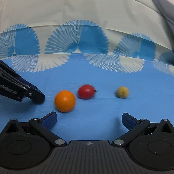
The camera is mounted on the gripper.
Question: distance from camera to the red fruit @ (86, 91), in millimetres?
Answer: around 193 millimetres

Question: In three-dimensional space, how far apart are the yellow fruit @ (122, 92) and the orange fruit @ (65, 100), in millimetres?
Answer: around 120 millimetres

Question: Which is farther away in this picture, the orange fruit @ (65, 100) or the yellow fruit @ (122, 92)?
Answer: the yellow fruit

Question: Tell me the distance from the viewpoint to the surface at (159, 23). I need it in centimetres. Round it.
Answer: around 36 centimetres

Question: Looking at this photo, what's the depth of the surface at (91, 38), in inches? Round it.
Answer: around 15 inches

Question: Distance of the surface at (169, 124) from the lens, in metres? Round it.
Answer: around 0.07 metres

